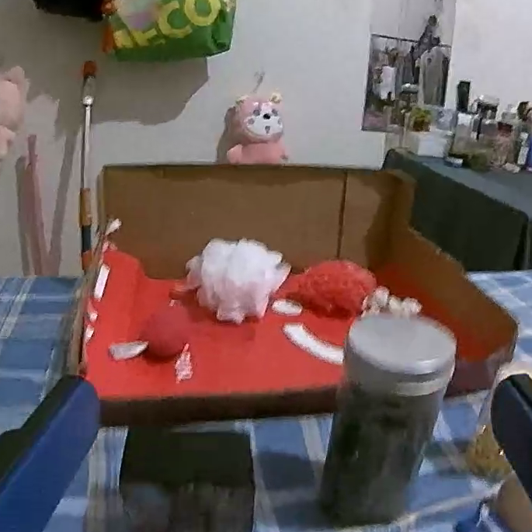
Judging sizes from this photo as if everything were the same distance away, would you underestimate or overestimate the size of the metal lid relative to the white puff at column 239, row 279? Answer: overestimate
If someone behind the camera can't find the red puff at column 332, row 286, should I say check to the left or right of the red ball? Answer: right
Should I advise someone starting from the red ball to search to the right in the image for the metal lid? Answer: yes
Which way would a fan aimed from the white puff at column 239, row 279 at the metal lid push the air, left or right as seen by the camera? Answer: right
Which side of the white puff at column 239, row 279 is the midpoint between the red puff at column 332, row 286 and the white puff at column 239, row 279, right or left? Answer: right
